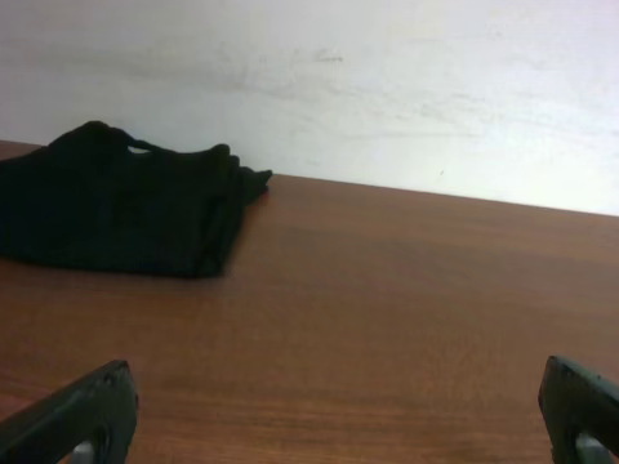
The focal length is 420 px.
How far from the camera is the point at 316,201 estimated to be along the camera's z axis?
57.0 centimetres

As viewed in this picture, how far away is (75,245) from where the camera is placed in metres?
0.405

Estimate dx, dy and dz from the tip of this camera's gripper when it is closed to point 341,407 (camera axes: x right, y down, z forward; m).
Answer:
(0.016, 0.090, 0.197)

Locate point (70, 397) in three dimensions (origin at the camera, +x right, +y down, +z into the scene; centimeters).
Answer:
(-4.2, 3.0, 7.7)

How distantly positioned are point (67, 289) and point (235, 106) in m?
0.331

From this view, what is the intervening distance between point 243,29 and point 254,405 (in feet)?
1.511

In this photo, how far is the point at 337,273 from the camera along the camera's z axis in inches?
16.91

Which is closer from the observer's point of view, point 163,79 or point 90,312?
point 90,312

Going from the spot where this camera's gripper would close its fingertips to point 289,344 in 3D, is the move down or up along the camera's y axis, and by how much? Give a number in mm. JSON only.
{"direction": "down", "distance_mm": 58}

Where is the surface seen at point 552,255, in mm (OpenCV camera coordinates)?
(301, 30, 494)

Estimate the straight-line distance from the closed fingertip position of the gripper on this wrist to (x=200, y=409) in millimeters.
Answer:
222

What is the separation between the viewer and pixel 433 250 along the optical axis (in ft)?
1.590

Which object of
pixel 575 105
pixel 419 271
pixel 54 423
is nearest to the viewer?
pixel 54 423

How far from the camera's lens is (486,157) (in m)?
0.591

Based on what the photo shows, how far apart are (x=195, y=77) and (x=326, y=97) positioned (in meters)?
0.181

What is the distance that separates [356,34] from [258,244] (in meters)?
0.298

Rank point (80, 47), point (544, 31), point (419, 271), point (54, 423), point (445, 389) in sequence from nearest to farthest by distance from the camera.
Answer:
point (54, 423), point (445, 389), point (419, 271), point (544, 31), point (80, 47)

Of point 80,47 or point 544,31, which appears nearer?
point 544,31

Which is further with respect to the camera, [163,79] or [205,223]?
[163,79]

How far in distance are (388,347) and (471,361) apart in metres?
0.069

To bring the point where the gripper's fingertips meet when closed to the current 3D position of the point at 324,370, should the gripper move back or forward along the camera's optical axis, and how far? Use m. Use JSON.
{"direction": "forward", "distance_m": 0.226}

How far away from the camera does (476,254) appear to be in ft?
1.586

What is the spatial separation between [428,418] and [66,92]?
63.0cm

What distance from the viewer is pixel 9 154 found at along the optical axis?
628 mm

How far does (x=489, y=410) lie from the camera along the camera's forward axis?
0.973ft

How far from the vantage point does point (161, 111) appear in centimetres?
61.3

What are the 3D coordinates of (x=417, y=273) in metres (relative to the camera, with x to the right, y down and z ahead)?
(0.115, 0.045, 0.440)
